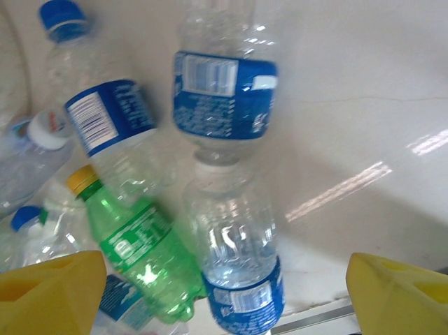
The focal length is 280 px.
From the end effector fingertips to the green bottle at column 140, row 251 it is 15.0 centimetres.
